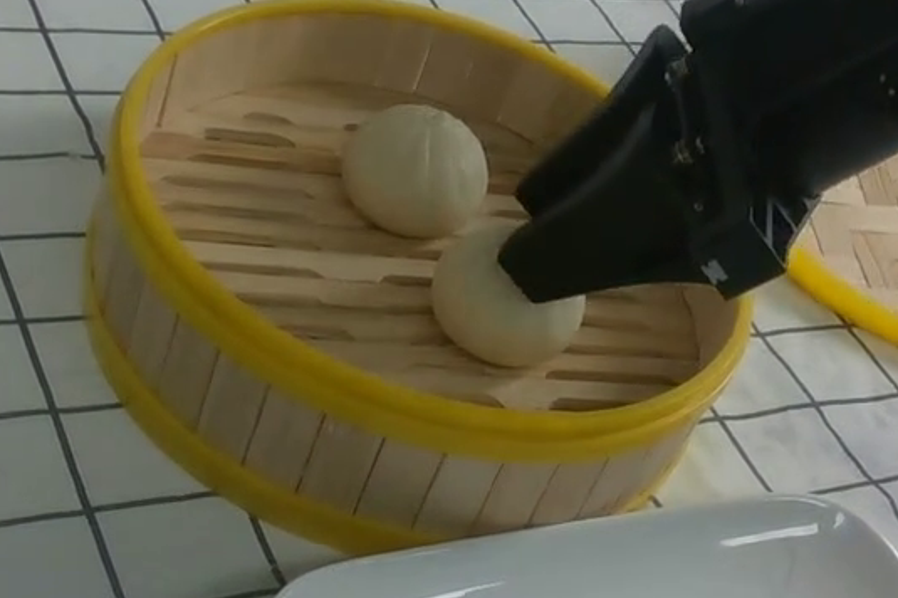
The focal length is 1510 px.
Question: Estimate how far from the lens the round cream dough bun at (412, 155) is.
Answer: Looks like 52.1 centimetres.

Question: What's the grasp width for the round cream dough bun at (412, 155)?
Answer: I'd put it at 4.9 centimetres.

